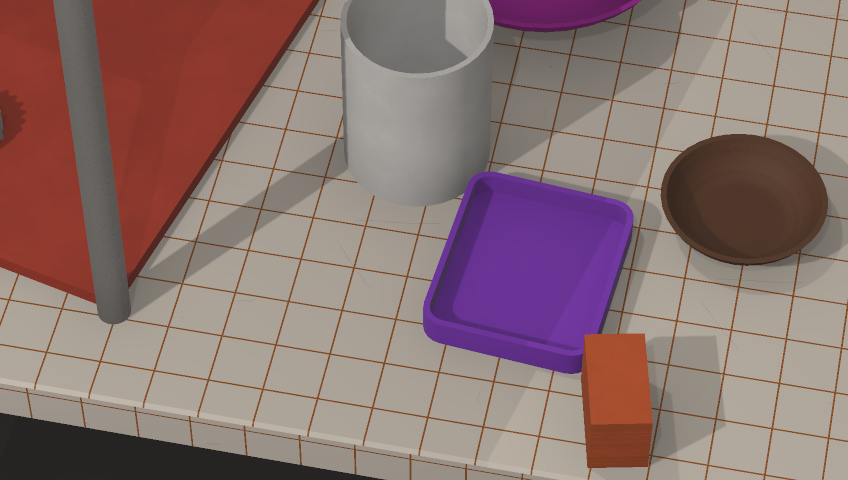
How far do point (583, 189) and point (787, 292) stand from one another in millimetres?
120

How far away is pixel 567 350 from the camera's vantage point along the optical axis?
141.4 cm

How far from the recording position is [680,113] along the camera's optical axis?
60.19 inches

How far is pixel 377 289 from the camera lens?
4.776 feet

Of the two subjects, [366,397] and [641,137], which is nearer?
[366,397]

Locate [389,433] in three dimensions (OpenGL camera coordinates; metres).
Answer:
(-0.017, -0.094, -1.402)

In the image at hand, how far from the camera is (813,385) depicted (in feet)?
4.659

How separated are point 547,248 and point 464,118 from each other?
8.0 centimetres

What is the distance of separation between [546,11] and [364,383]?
0.262 m

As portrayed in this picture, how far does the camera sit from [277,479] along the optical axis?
2.236 meters

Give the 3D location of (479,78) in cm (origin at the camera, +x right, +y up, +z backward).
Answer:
(2.8, 8.0, -143.5)

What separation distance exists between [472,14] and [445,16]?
22 millimetres

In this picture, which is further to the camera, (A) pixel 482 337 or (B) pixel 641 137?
(B) pixel 641 137

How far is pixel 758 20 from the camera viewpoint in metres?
1.570

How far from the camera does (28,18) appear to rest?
1.558 metres

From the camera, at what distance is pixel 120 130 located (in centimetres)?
150.9

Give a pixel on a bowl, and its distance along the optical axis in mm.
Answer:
(744, 199), 1487 mm

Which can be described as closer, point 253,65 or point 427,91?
point 427,91
